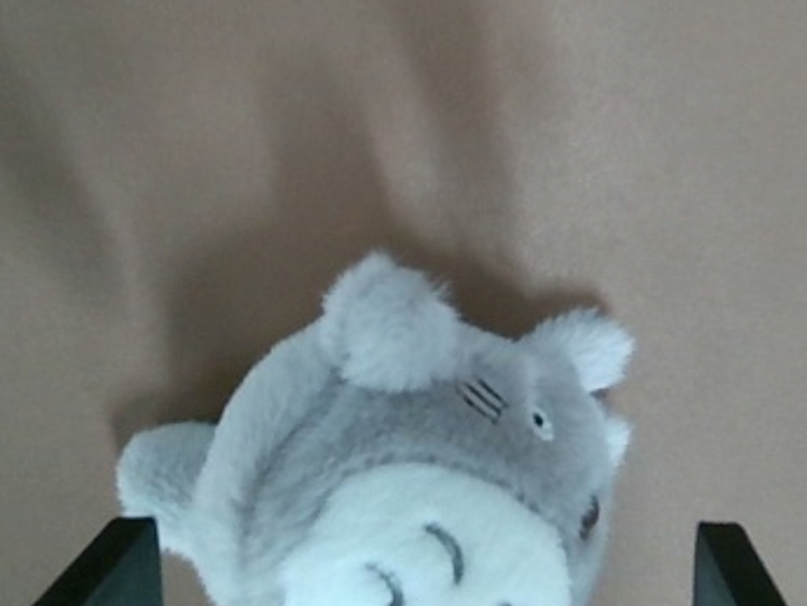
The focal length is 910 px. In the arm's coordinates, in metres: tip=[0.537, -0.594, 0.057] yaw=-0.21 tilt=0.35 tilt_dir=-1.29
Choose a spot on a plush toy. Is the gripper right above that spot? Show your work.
Plush toy: at (391, 506)
Going straight down, the gripper lands at: (427, 572)
Offset right in the picture ≈ -0.006 m
Offset up in the picture ≈ 0.017 m
Picture right, in the arm's axes = (cos(yaw), sin(yaw)) = (cos(-0.21), sin(-0.21)) = (0.978, -0.208)
Picture up, in the arm's axes = (-sin(yaw), cos(yaw)) = (0.208, 0.978)
Move = offset right × picture right + offset up × picture up = -0.006 × (0.978, -0.208) + 0.017 × (0.208, 0.978) = (-0.002, 0.018) m
Target = tip + move = (0.537, -0.594) + (-0.002, 0.018) = (0.535, -0.576) m
Distance to move = √((-0.002)² + 0.018²) = 0.018 m
Lined up (within 0.02 m)? 0.018 < 0.02, so yes
